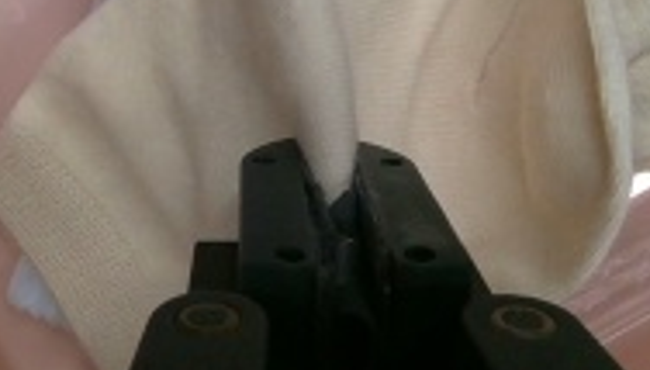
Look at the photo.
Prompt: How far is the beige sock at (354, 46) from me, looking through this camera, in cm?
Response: 11.5 cm

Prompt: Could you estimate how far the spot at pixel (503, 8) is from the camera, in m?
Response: 0.128 m

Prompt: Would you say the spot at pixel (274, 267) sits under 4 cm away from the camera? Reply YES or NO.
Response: NO

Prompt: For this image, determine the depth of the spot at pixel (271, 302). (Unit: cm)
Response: 8.0 cm

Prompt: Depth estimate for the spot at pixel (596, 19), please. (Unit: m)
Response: 0.117 m

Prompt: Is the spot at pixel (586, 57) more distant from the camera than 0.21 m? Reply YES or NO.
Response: NO

